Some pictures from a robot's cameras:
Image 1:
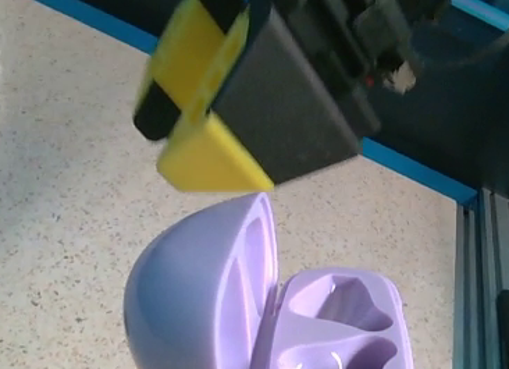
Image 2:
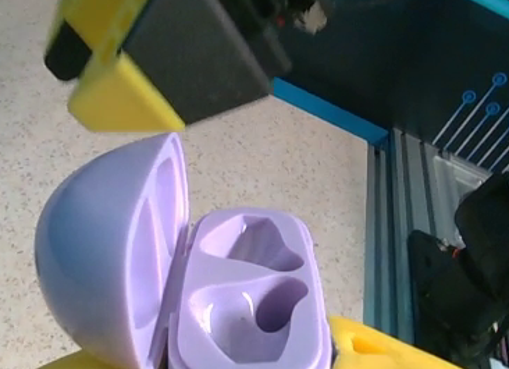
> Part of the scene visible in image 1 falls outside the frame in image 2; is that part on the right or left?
left
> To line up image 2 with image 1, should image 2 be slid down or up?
down
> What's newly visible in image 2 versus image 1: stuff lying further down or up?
down
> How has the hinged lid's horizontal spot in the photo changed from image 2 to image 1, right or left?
right
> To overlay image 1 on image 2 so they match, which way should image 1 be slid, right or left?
left
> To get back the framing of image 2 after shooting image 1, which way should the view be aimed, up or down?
down
